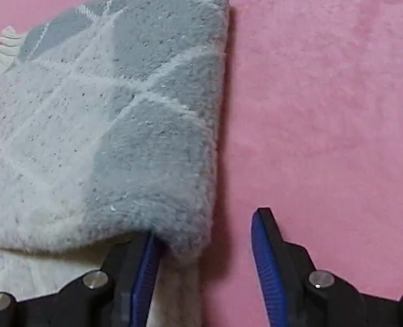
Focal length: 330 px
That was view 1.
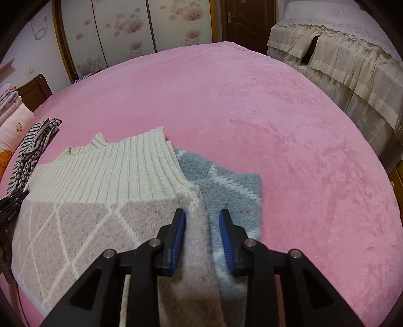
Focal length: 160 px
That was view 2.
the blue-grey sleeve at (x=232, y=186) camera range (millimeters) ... 128
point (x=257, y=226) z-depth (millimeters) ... 105
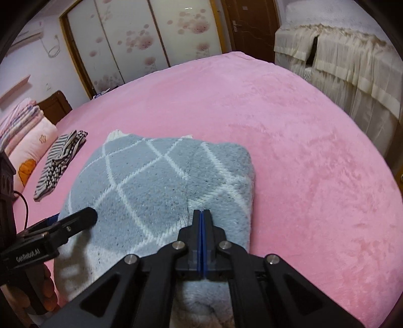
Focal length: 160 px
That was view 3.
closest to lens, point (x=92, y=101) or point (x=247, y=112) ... point (x=247, y=112)
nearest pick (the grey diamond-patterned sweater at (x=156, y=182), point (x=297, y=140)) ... grey diamond-patterned sweater at (x=156, y=182)
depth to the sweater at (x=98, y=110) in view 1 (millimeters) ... 163
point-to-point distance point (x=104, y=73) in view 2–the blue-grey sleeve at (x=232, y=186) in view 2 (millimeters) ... 1260
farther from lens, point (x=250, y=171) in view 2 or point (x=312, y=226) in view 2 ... point (x=250, y=171) in view 2
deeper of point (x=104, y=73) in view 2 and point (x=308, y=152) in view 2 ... point (x=104, y=73) in view 2
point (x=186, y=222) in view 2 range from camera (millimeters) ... 107
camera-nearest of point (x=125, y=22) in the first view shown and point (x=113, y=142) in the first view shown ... point (x=113, y=142) in the first view shown
